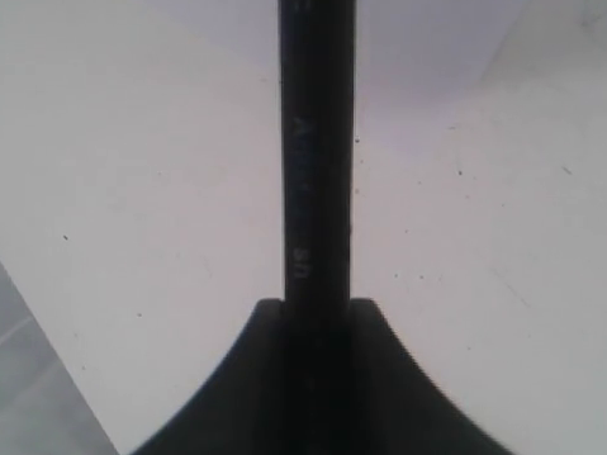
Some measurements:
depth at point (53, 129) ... 0.250 m
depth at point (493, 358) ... 0.198 m
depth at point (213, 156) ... 0.212 m
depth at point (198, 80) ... 0.198 m
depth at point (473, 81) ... 0.154 m
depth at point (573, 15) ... 0.136 m
